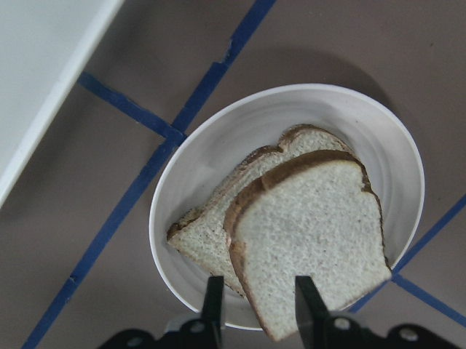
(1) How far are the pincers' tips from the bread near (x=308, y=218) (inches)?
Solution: 2.8
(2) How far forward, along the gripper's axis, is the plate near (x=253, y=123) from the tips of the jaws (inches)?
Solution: 2.6
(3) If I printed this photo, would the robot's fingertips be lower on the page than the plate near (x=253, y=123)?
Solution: yes
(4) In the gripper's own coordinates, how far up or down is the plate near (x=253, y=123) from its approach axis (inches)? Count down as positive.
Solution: -3.3
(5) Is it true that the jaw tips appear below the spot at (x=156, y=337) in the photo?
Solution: no
